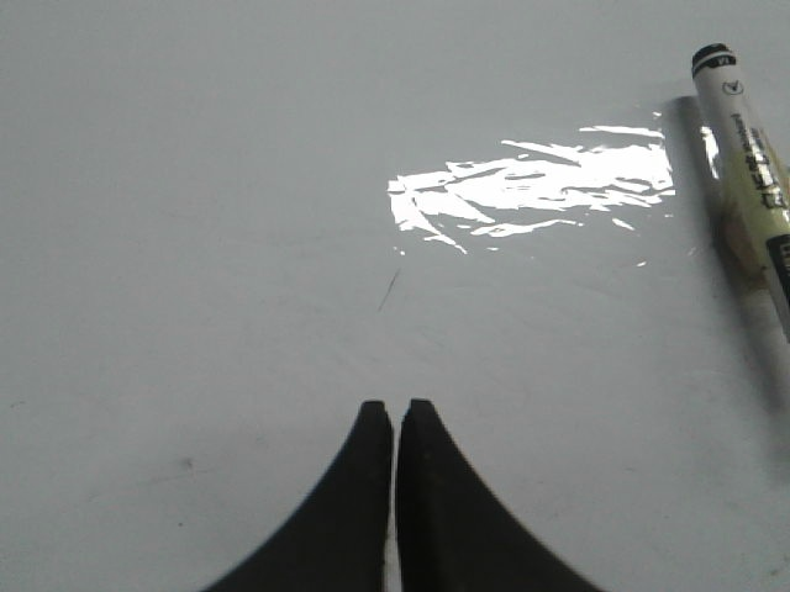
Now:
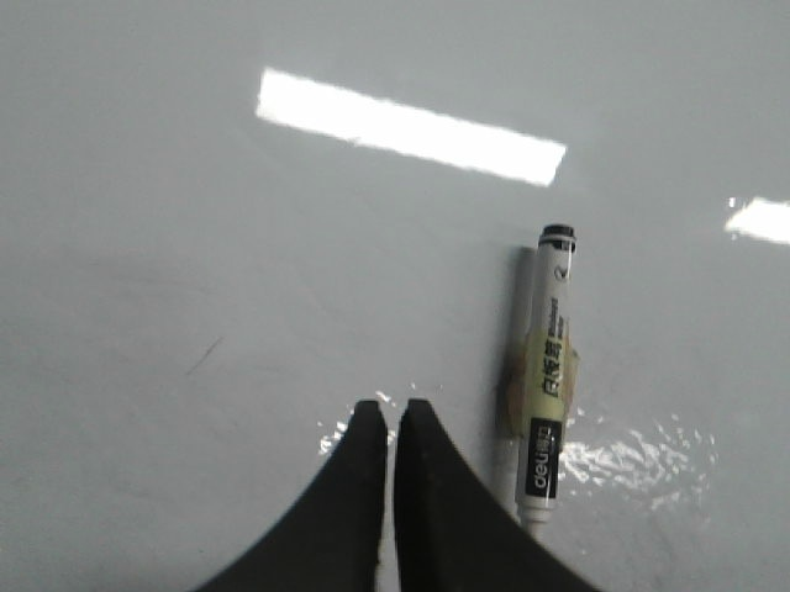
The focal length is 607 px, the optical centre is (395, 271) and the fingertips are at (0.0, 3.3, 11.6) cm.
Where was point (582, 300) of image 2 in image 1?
[773, 105]
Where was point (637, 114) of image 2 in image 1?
out of view
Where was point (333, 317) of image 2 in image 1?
[501, 222]
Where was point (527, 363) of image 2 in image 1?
[734, 192]
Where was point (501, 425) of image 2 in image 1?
[736, 280]
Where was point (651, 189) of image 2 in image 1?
out of view
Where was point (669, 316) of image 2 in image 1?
out of view
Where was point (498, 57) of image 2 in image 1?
out of view
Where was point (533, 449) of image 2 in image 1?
[784, 272]
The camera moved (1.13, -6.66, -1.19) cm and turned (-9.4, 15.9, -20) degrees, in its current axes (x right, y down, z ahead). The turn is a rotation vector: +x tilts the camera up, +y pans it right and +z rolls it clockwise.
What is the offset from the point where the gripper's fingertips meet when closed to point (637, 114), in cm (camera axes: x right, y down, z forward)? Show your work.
Match in image 1: out of view, so can't triangulate
Depth by eye ≈ 30.4 cm
Right of the camera = (x − centre x) × depth ÷ focal length = (637 − 395) × 30.4 ÷ 607 = 12.1 cm
Down from the camera = (y − centre y) × depth ÷ focal length = (114 − 271) × 30.4 ÷ 607 = -7.9 cm
Offset = (right, down, depth) − fingertips = (12.1, -7.9, 30.4) − (0.0, 3.3, 11.6) = (12.1, -11.2, 18.8) cm
Between the fingers? no
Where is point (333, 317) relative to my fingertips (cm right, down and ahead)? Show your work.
Match in image 1: (501, 222)
Lens distortion: small
Corrected for the turn = (501, 222) rotated by (9.4, -15.9, 20) degrees = (363, 133)
Disparity in y = 133 − 317 = -184 px
Pixels from centre = 133 − 271 = -138 px
Depth = (focal length × move down − pixels from centre × move ahead) ÷ disparity = (607 × (-6.66) − (-138) × (-1.19)) ÷ (-184) = (-4042.62 − 164.22) ÷ (-184) = -4206.84 ÷ (-184) = 22.9 cm
Right of the camera = (x − centre x) × depth ÷ focal length = (333 − 395) × 22.9 ÷ 607 = -2.3 cm
Down from the camera = (y − centre y) × depth ÷ focal length = (317 − 271) × 22.9 ÷ 607 = 1.7 cm
Offset = (right, down, depth) − fingertips = (-2.3, 1.7, 22.9) − (0.0, 3.3, 11.6) = (-2.3, -1.6, 11.3) cm
Between the fingers? no
